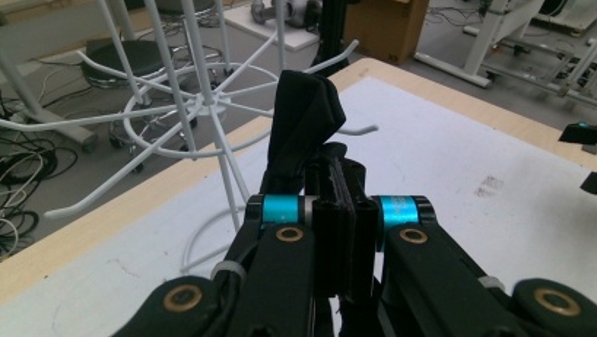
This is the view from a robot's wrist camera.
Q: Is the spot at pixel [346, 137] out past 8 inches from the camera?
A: yes
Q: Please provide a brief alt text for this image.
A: Robotic gripper holding black fabric beside a white rack
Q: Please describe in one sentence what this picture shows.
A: A black robotic gripper with blue accents holds a piece of black fabric near a white wire rack with curved arms, above a table with a white surface.
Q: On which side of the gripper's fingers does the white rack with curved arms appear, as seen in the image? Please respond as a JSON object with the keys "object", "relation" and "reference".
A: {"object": "white rack with curved arms", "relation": "to the left of", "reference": "gripper's fingers"}
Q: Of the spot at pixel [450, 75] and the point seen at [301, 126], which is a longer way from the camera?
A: the spot at pixel [450, 75]
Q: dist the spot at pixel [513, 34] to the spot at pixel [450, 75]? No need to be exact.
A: 27 inches
